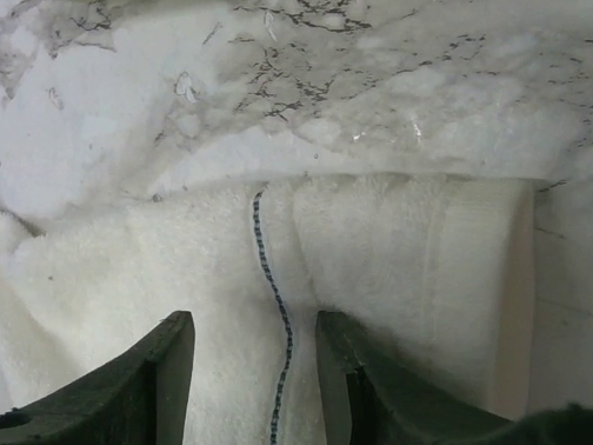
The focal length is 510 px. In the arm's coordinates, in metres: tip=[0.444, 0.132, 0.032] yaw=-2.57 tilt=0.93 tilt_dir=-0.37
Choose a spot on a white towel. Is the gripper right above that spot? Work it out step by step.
White towel: at (7, 307)
Spot straight below the gripper: (281, 311)
Offset right in the image: about -0.161 m
Offset up in the image: about -0.023 m
Image right, in the arm's axes = (cos(yaw), sin(yaw)) = (cos(-2.57), sin(-2.57)) = (-0.841, -0.541)
Image up, in the arm's axes = (-sin(yaw), cos(yaw)) = (0.541, -0.841)
Move = offset right * image right + offset up * image up = -0.161 * (-0.841, -0.541) + (-0.023) * (0.541, -0.841) = (0.123, 0.106) m
Target = tip + move = (0.444, 0.132) + (0.123, 0.106) = (0.567, 0.238) m
Distance to move = sqrt(0.123^2 + 0.106^2) = 0.162 m
Lined up (within 0.02 m)? 0.162 >= 0.02, so no
